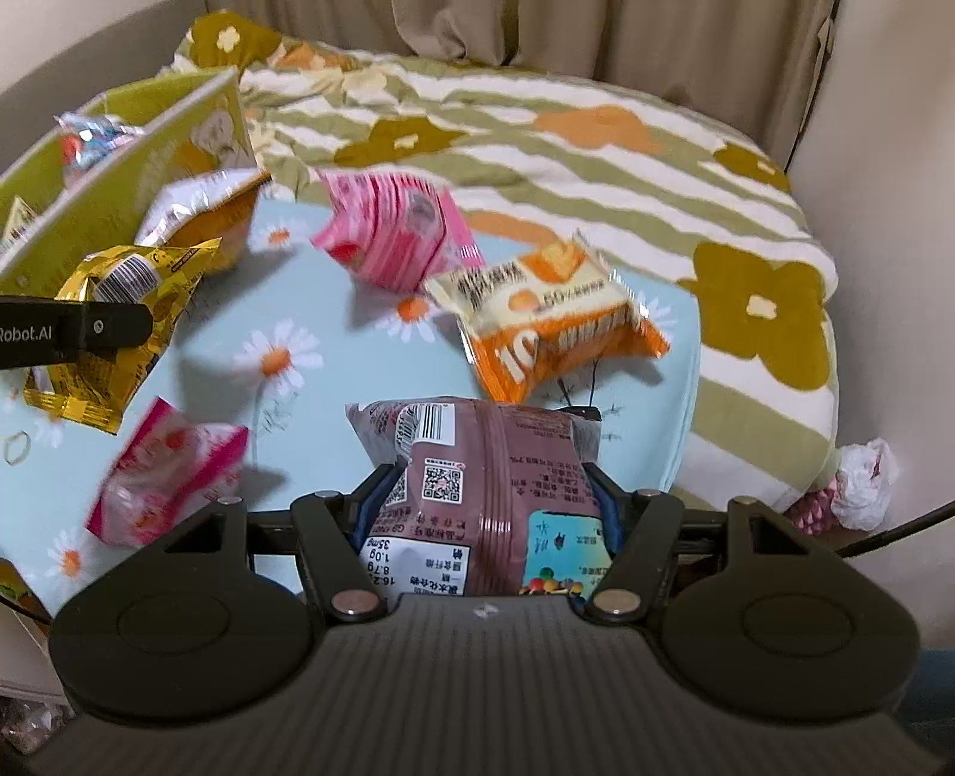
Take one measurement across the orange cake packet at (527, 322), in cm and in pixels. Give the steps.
Actual span ≈ 9.7 cm
Edges: (464, 343), (629, 289)
Span in the image = √((629 - 464)² + (343 - 289)²) = 174 px
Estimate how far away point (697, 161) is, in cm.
79.2
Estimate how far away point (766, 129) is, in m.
1.020
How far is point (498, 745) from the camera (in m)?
0.033
